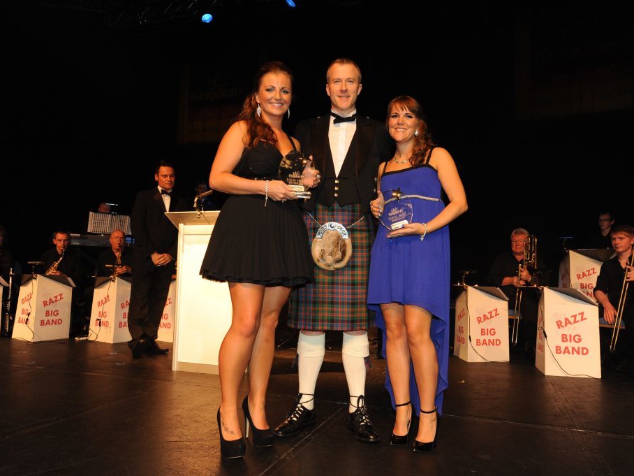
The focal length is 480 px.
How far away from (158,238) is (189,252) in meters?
1.07

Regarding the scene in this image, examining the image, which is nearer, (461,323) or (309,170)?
(309,170)

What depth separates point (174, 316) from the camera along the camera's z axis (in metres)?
3.80

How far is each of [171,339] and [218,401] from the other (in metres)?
2.83

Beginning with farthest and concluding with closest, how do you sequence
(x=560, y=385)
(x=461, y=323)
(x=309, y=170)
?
(x=461, y=323) > (x=560, y=385) > (x=309, y=170)

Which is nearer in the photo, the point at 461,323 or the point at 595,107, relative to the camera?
the point at 461,323

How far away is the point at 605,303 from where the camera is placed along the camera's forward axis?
4438mm

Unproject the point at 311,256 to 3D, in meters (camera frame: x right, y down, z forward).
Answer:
(-0.03, 0.08, 2.09)

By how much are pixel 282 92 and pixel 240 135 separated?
0.27 meters

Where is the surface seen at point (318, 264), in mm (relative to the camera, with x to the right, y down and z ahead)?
(8, 124, 2248)

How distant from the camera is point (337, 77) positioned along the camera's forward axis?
7.43 feet

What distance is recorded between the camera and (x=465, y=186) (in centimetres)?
729

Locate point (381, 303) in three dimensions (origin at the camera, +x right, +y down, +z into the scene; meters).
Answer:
(0.29, 0.29, 2.11)

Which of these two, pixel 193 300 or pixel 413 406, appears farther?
pixel 193 300

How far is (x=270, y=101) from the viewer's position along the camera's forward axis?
2.06 m

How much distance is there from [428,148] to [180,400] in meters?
1.96

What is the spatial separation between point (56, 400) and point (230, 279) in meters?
1.58

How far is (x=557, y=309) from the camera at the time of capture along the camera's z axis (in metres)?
3.94

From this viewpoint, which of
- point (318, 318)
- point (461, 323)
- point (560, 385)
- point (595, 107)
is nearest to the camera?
point (318, 318)

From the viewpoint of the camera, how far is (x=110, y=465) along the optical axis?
5.82ft

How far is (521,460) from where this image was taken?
190 cm

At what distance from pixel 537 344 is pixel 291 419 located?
116 inches

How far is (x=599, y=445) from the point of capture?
211 cm
